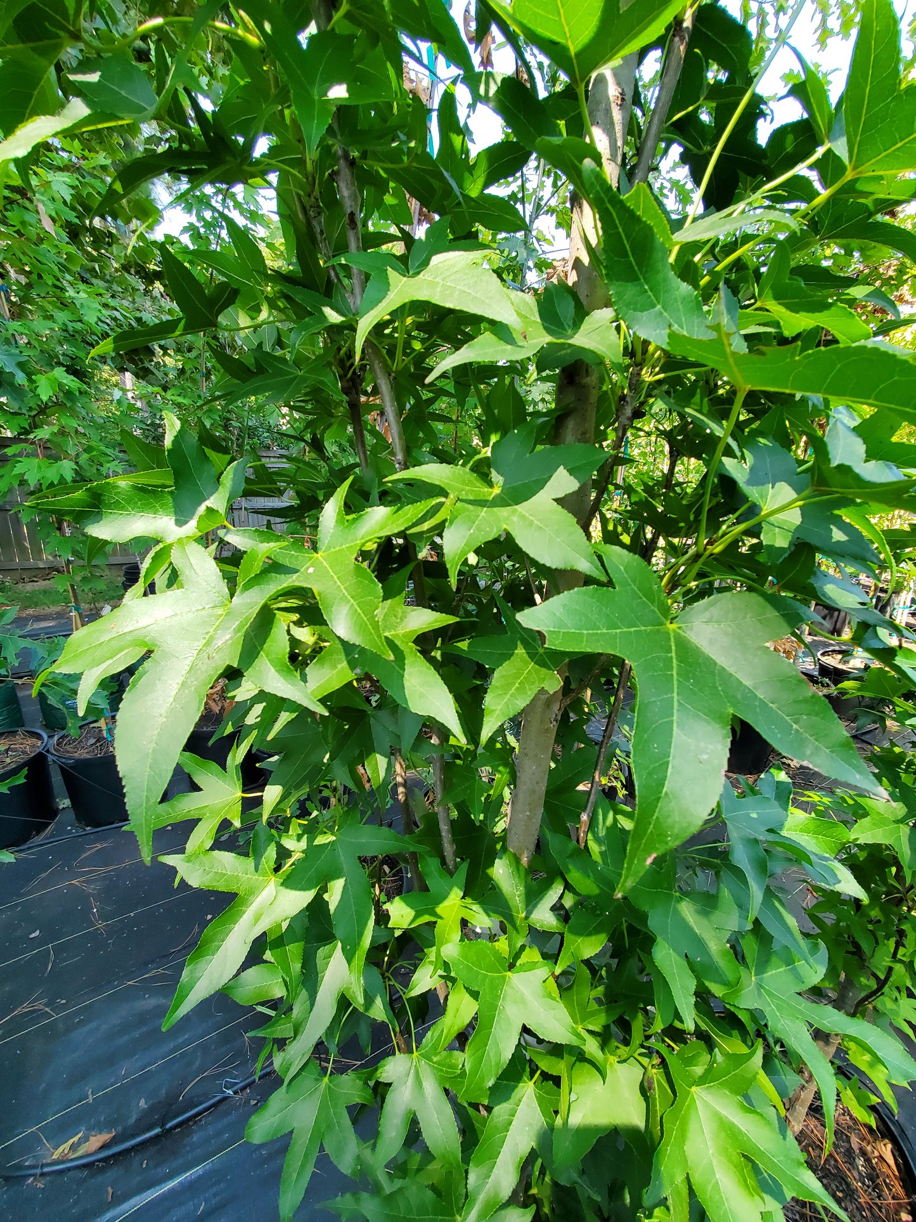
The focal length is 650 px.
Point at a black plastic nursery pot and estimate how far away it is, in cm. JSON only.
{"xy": [90, 777], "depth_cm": 184.3}
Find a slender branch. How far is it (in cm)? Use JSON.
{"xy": [603, 753], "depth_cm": 56.3}
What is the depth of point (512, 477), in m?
0.429
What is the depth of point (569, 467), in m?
0.417
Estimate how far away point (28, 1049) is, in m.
1.176
